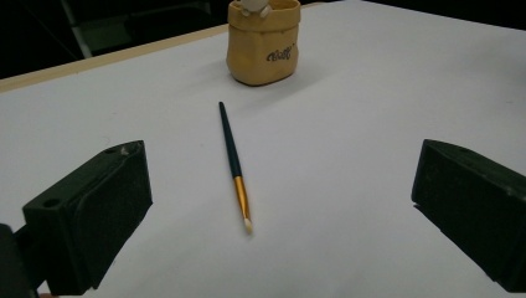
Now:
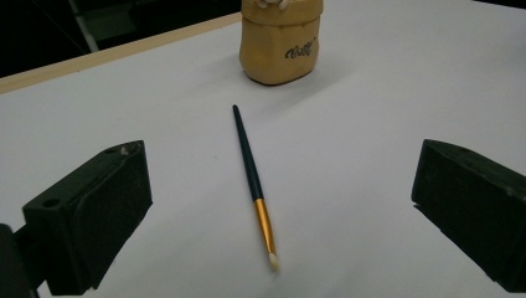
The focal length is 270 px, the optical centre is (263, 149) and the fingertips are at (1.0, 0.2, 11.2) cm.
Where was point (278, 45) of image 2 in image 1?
[260, 49]
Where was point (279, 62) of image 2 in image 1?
[261, 64]
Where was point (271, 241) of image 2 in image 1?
[246, 210]
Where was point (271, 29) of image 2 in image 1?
[253, 34]
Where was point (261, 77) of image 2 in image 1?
[245, 78]
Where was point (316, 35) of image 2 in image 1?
[295, 41]
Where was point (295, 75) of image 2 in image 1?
[277, 76]
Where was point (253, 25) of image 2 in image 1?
[238, 31]
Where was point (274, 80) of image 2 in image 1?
[257, 80]
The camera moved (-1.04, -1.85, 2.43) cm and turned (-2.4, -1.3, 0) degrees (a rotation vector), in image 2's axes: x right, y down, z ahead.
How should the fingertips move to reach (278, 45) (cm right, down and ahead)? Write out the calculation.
Match in image 1: (260, 49)
Lens distortion: small
Without the rotation = (260, 49) rotated by (2.4, 1.3, 0) degrees = (266, 36)
Shift in x = 266 - 278 = -12 px
Pixels from centre = 266 - 263 = 3 px
Depth = (focal length * move right - pixels from centre * move ahead) / shift = (270 * (-1.04) - 3 * 2.43) / (-12) = (-280.8 - 7.29) / (-12) = -288.09 / (-12) = 24.0 cm
Right of the camera = (x - centre x) * depth / focal length = (278 - 263) * 24.0 / 270 = 1.3 cm
Down from the camera = (y - centre y) * depth / focal length = (45 - 149) * 24.0 / 270 = -9.2 cm
From the fingertips = (right, down, depth) - fingertips = (1.3, -9.2, 24.0) - (1.0, 0.2, 11.2) = (0.3, -9.4, 12.8) cm
Between the fingers? no
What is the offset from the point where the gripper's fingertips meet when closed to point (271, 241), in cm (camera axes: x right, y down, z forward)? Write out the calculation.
Match in image 1: (246, 210)
Lens distortion: small
Without the rotation = (246, 210) rotated by (2.4, 1.3, 0) degrees = (252, 198)
Shift in y = 198 - 241 = -43 px
Pixels from centre = 198 - 149 = 49 px
Depth = (focal length * move down - pixels from centre * move ahead) / shift = (270 * (-1.85) - 49 * 2.43) / (-43) = (-499.5 - 119.07) / (-43) = -618.57 / (-43) = 14.4 cm
Right of the camera = (x - centre x) * depth / focal length = (271 - 263) * 14.4 / 270 = 0.4 cm
Down from the camera = (y - centre y) * depth / focal length = (241 - 149) * 14.4 / 270 = 4.9 cm
From the fingertips = (right, down, depth) - fingertips = (0.4, 4.9, 14.4) - (1.0, 0.2, 11.2) = (-0.6, 4.7, 3.2) cm
Between the fingers? no
